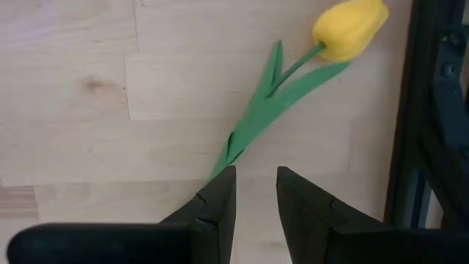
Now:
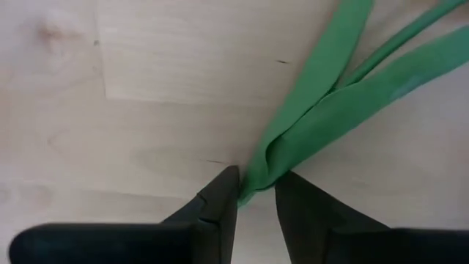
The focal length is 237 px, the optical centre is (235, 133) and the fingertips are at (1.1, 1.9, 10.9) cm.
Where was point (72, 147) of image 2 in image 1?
[106, 152]
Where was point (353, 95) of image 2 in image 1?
[265, 106]
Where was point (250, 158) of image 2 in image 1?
[221, 148]
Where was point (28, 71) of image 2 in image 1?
[78, 107]
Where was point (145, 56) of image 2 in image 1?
[154, 93]
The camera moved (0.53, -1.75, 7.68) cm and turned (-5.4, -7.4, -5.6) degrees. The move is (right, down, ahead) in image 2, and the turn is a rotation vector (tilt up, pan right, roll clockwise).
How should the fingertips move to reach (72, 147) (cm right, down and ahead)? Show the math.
Same point in image 1: (106, 152)
Lens distortion: small
Without the rotation = (106, 152) rotated by (5.4, 7.4, 5.6) degrees = (143, 119)
Parallax in x = 143 - 72 = 71 px
Pixels from centre = 143 - 235 = -92 px
Depth = (focal length * move right - pixels from centre * move ahead) / parallax = (237 * 0.53 - (-92) * 7.68) / 71 = (125.61 - (-706.56)) / 71 = 832.17 / 71 = 11.7 cm
Right of the camera = (x - centre x) * depth / focal length = (72 - 235) * 11.7 / 237 = -8.0 cm
Down from the camera = (y - centre y) * depth / focal length = (147 - 133) * 11.7 / 237 = 0.7 cm
Offset = (right, down, depth) - fingertips = (-8.0, 0.7, 11.7) - (1.1, 1.9, 10.9) = (-9.1, -1.2, 0.8) cm
If I closed now, would that point be between the fingertips? no
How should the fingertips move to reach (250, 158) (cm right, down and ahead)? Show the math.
Same point in image 1: (221, 148)
Lens distortion: small
Without the rotation = (221, 148) rotated by (5.4, 7.4, 5.6) degrees = (251, 126)
Parallax in y = 126 - 158 = -32 px
Pixels from centre = 126 - 133 = -7 px
Depth = (focal length * move down - pixels from centre * move ahead) / parallax = (237 * (-1.75) - (-7) * 7.68) / (-32) = (-414.75 - (-53.76)) / (-32) = -360.99 / (-32) = 11.3 cm
Right of the camera = (x - centre x) * depth / focal length = (250 - 235) * 11.3 / 237 = 0.7 cm
Down from the camera = (y - centre y) * depth / focal length = (158 - 133) * 11.3 / 237 = 1.2 cm
Offset = (right, down, depth) - fingertips = (0.7, 1.2, 11.3) - (1.1, 1.9, 10.9) = (-0.4, -0.7, 0.4) cm
If I closed now, would that point be between the fingertips? maybe
